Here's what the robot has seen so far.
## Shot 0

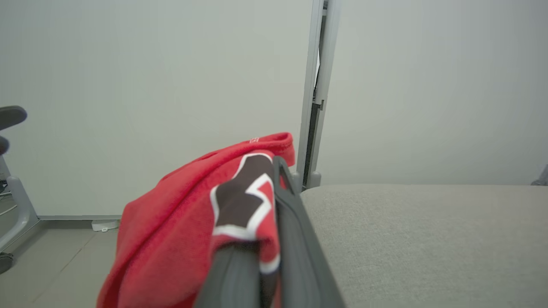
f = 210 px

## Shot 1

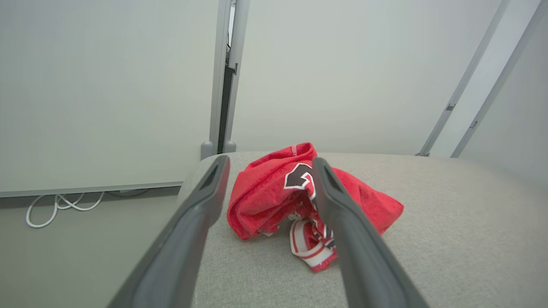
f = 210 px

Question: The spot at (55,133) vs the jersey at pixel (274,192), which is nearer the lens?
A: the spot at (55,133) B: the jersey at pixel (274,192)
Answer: B

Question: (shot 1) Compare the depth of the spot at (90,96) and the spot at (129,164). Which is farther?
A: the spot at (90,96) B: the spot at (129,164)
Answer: B

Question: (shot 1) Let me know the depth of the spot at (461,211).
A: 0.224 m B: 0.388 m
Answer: B

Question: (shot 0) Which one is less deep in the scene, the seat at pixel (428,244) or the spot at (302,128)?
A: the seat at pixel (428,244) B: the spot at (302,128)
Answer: A

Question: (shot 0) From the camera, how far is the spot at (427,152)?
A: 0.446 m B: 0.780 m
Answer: B

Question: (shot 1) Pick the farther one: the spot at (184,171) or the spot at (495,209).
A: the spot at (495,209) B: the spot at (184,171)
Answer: B

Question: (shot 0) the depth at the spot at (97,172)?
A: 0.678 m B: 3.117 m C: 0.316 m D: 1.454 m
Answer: A

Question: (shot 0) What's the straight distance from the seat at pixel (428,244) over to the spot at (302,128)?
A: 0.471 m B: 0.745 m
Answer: A

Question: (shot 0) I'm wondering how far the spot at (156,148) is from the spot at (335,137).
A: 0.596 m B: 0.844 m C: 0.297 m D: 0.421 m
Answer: A

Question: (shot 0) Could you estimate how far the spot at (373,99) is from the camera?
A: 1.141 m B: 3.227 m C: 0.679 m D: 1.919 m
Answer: C

